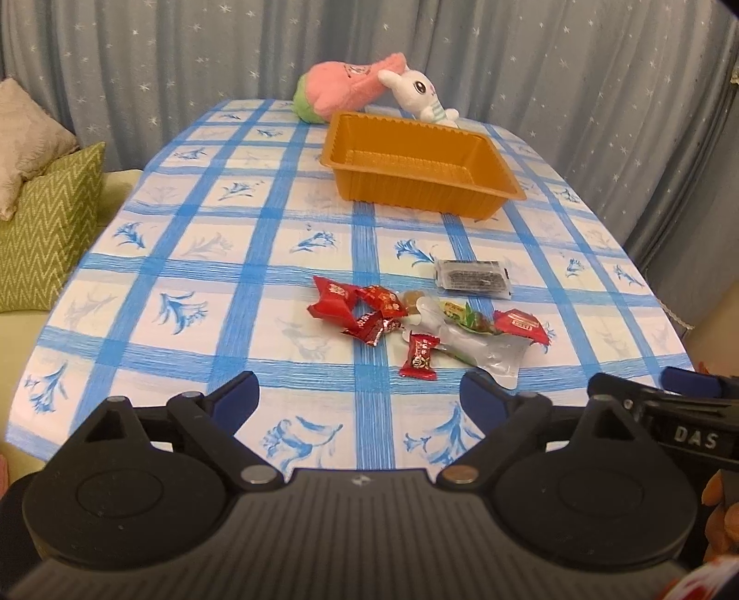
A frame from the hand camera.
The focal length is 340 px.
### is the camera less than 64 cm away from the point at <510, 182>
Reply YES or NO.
YES

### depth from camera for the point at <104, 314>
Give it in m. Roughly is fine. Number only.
0.27

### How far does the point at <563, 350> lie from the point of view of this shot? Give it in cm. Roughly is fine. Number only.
31

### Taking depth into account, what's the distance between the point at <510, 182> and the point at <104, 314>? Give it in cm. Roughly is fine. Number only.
52

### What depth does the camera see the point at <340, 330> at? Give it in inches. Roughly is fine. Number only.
12

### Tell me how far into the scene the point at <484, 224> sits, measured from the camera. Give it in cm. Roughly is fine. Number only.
45

